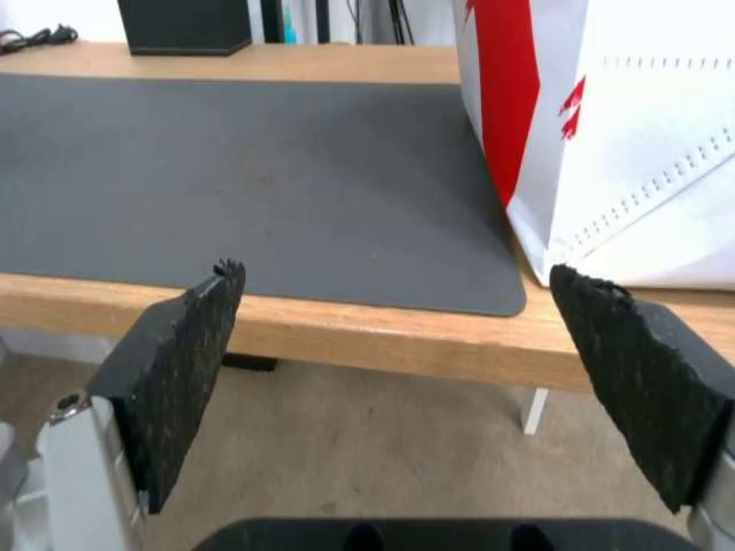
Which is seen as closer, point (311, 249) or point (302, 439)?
point (311, 249)

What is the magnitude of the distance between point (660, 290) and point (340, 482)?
0.938 m

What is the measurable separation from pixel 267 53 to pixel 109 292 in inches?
22.07

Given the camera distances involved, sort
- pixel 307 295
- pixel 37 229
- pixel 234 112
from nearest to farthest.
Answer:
pixel 307 295 < pixel 37 229 < pixel 234 112

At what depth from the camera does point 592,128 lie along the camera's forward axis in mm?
203

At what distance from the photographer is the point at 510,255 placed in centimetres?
27.4

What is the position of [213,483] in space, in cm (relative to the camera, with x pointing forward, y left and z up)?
(104.2, 43.1, -43.2)

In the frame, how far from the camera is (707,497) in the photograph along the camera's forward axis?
7.4 centimetres

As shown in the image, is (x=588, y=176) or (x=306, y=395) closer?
(x=588, y=176)

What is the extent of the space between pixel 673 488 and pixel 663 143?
0.179 meters

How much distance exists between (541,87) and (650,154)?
66 mm

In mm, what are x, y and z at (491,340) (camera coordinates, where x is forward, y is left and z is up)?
(231, -77, -29)

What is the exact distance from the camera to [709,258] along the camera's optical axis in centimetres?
22.6

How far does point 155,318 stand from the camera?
0.294 ft

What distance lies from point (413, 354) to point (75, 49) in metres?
0.913

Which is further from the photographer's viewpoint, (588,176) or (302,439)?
(302,439)

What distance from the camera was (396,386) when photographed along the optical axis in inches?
48.34

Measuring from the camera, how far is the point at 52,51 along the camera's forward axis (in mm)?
755

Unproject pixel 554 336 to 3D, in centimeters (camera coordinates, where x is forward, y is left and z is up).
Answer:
(23.2, -11.6, -2.7)

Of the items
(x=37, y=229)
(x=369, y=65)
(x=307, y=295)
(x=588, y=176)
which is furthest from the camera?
(x=369, y=65)

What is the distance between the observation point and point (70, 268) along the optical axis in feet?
0.900

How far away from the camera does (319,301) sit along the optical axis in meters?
0.249

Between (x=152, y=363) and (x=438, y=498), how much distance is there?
1.049m
